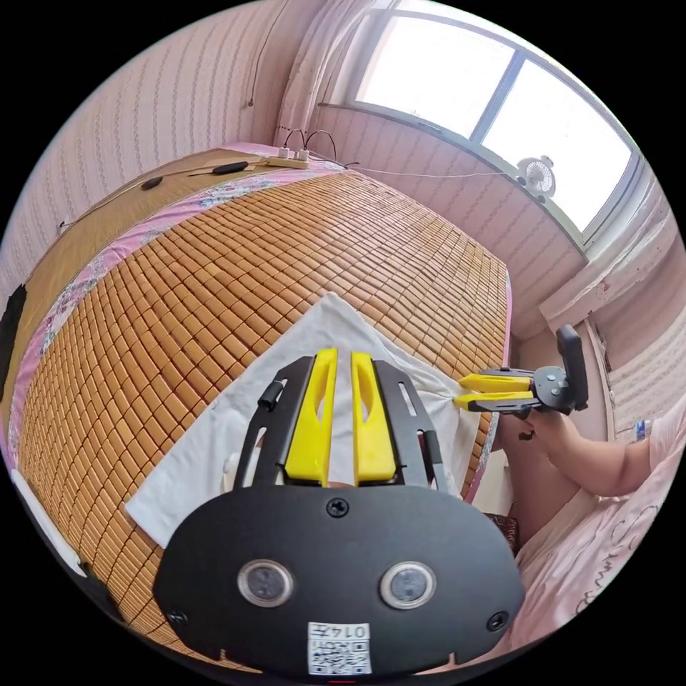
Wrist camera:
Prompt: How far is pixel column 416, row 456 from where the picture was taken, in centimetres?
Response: Approx. 6 centimetres

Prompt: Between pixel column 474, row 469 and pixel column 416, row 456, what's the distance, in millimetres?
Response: Approx. 328 millimetres

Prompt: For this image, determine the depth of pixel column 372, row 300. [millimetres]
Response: Approx. 375 millimetres

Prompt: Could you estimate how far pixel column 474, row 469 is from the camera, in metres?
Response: Approx. 0.27 metres

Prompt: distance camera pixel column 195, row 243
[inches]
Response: Approx. 14 inches

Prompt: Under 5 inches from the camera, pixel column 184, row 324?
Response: No

